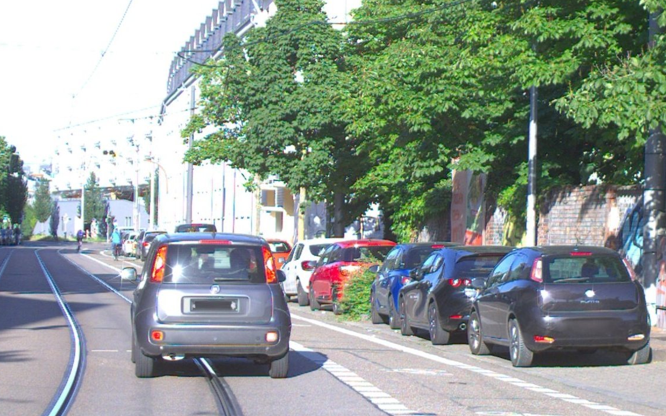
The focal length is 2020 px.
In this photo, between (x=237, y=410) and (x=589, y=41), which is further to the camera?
(x=589, y=41)

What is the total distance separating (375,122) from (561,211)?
10165 millimetres

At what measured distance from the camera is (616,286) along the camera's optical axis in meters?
24.4

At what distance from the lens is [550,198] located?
3895cm

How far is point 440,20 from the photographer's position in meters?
49.8

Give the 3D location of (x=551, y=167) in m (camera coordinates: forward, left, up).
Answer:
(38.90, -4.21, 0.78)

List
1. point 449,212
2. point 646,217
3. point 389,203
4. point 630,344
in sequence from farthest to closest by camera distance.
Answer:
point 389,203 > point 449,212 > point 646,217 > point 630,344

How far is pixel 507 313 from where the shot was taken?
2636 centimetres

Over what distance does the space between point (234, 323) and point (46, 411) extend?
371 centimetres

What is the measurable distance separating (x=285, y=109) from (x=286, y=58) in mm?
1321

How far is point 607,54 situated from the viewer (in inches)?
1318

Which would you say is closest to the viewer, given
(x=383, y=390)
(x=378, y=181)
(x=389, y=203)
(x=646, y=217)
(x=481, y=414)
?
(x=481, y=414)

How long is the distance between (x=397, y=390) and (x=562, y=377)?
3851mm

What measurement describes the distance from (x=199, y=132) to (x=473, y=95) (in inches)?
941

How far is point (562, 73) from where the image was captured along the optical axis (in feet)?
110

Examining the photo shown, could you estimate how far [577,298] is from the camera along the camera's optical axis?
2430cm

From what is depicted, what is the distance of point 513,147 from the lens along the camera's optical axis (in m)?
41.5

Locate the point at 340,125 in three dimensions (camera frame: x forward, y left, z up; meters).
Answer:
(52.07, -0.19, 2.12)

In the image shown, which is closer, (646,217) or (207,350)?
(207,350)

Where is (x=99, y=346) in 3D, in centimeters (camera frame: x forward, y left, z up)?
(2661, 307, -181)

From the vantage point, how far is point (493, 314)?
27.3m

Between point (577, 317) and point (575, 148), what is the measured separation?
16.9 m

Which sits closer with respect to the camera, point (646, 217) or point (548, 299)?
point (548, 299)
